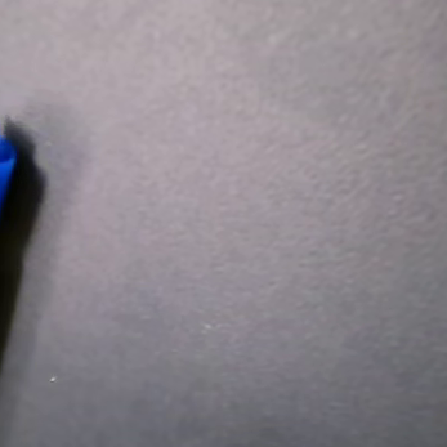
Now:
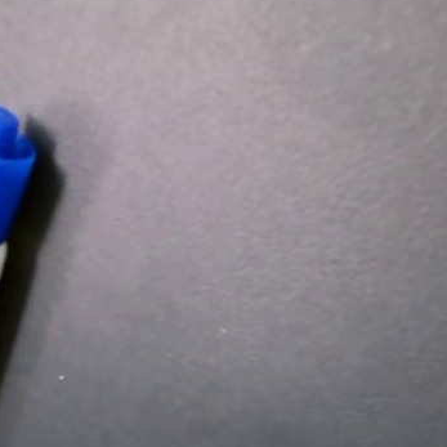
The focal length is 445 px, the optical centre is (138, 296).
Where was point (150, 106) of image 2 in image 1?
[124, 104]
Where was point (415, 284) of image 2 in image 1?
[392, 272]
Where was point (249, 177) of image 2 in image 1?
[225, 171]
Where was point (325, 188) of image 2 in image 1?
[299, 180]
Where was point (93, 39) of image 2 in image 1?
[66, 39]
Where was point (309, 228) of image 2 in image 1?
[286, 221]
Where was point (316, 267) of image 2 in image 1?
[295, 259]
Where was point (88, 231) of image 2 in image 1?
[71, 232]
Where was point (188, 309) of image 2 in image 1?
[173, 307]
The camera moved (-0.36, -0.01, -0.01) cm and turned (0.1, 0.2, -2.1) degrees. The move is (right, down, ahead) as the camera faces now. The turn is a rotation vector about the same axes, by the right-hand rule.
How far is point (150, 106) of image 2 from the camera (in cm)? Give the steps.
Match in image 1: (124, 104)
Lens distortion: small
Corrected for the turn = (124, 104) rotated by (-0.1, -0.2, 2.1) degrees = (129, 104)
Disparity in x = 129 - 150 = -21 px
Pixels from centre = 129 - 138 = -9 px
Depth = (focal length · move right - pixels from centre · move ahead) / disparity = (445 · (-0.36) - (-9) · (-0.01)) / (-21) = (-160.2 - 0.09) / (-21) = -160.29 / (-21) = 7.6 cm
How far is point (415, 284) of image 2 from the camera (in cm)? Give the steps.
Match in image 1: (392, 272)
Lens distortion: small
Corrected for the turn = (392, 272) rotated by (-0.1, -0.2, 2.1) degrees = (391, 282)
Disparity in x = 391 - 415 = -24 px
Pixels from centre = 391 - 138 = 253 px
Depth = (focal length · move right - pixels from centre · move ahead) / disparity = (445 · (-0.36) - 253 · (-0.01)) / (-24) = (-160.2 - (-2.53)) / (-24) = -157.67 / (-24) = 6.6 cm
